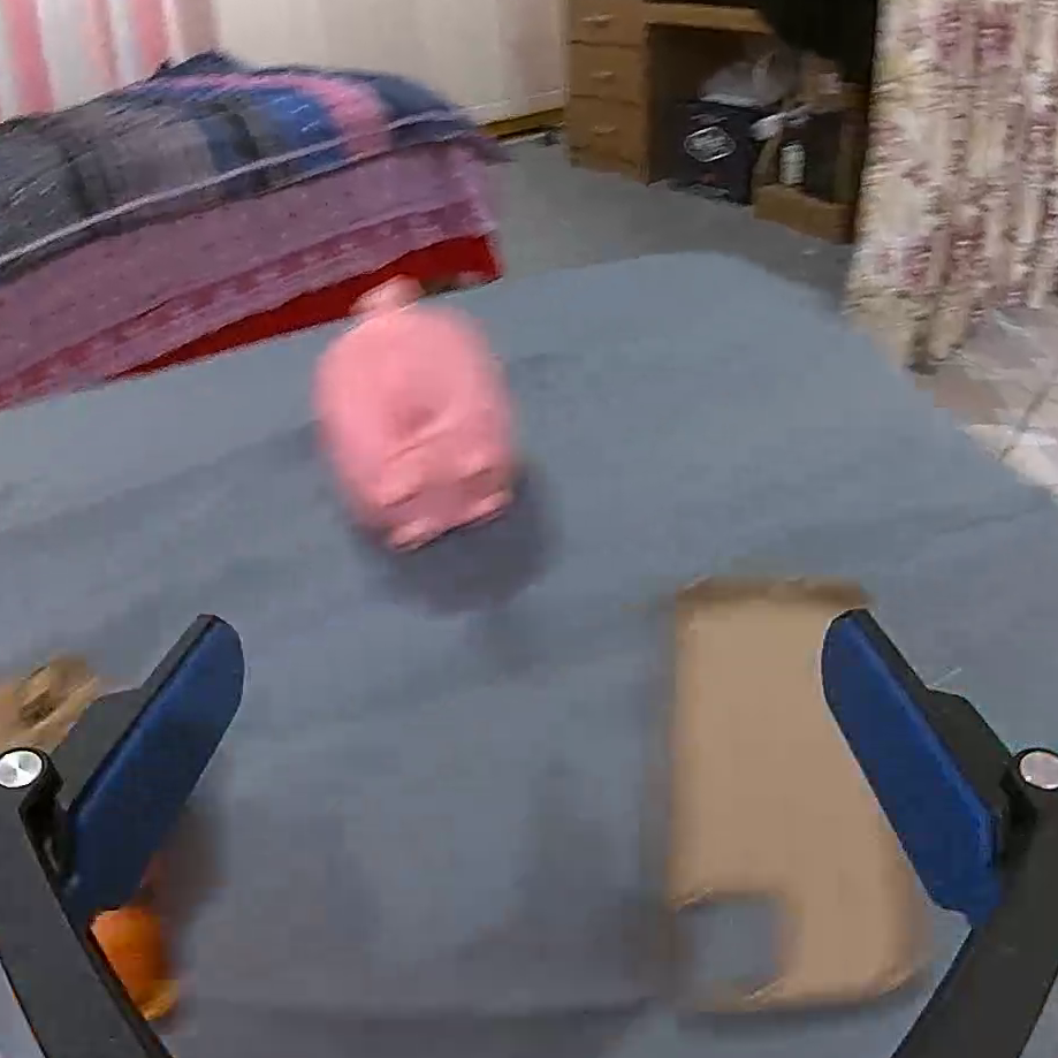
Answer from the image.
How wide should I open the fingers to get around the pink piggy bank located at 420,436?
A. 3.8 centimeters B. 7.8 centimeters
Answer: B
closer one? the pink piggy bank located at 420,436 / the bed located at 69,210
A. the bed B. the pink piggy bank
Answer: B
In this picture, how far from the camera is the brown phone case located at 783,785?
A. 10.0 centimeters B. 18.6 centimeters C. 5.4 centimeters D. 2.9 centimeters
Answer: B
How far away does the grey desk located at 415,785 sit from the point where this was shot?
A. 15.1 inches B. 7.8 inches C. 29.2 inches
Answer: B
